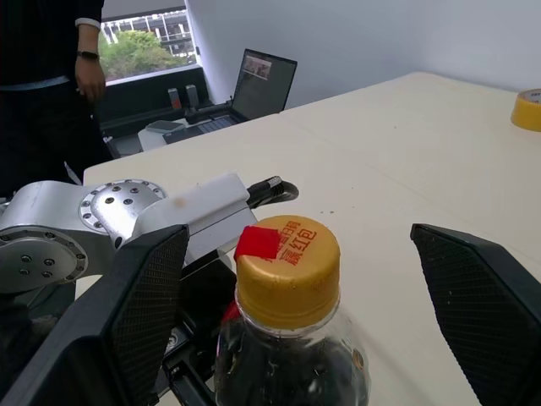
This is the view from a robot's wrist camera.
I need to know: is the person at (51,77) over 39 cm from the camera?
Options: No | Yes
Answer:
Yes
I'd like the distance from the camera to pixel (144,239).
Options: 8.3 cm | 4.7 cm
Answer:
8.3 cm
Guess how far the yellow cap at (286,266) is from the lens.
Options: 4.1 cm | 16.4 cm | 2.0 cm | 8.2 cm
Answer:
8.2 cm
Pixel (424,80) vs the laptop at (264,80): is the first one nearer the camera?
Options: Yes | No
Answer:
Yes
